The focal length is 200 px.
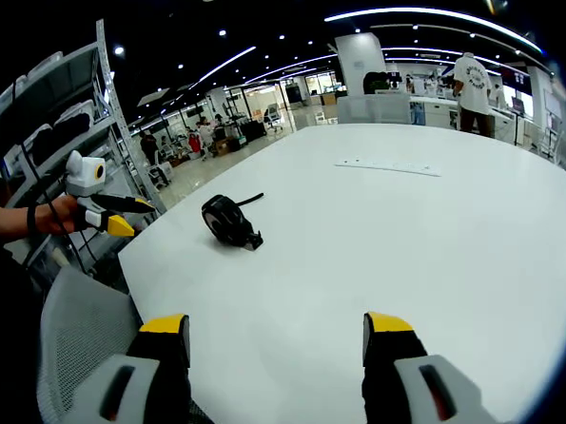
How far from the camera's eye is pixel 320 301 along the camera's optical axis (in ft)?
0.72

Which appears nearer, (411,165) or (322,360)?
(322,360)

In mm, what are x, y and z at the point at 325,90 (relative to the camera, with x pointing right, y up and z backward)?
(1291, 3650, -5160)

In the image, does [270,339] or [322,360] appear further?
[270,339]

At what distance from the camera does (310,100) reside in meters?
5.37

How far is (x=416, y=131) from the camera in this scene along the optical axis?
2.261ft

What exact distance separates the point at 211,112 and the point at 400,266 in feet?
21.76

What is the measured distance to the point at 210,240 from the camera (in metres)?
0.39

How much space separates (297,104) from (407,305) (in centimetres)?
630.0

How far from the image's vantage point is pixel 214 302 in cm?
25.4

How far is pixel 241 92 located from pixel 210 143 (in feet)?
6.81

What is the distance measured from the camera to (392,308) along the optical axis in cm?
18.3

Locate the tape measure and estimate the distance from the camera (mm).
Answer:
[230,220], 330 mm

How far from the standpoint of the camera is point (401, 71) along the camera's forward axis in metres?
4.02

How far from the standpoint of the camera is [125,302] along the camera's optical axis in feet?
0.92

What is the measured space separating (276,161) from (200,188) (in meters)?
0.30

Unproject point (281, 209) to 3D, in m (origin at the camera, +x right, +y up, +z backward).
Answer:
(-0.004, 0.005, -0.418)

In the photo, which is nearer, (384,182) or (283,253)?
(283,253)
